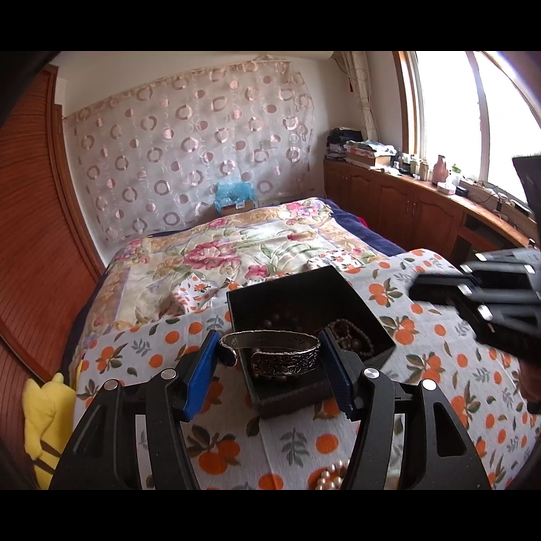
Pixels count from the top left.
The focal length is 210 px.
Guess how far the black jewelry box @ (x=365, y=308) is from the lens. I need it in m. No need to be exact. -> Around 0.19 metres.
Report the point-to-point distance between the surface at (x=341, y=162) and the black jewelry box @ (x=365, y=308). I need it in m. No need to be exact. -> Around 1.94 metres.
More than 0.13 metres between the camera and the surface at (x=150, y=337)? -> Yes.
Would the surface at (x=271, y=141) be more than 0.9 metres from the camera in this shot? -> Yes.
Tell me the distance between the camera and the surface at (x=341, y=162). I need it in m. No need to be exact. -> Around 1.65 metres.
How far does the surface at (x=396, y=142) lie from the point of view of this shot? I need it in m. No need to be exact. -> Around 1.31 metres.
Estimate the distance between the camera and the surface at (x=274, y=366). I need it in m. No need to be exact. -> Around 0.09 metres.
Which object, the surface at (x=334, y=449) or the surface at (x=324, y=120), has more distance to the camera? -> The surface at (x=324, y=120).
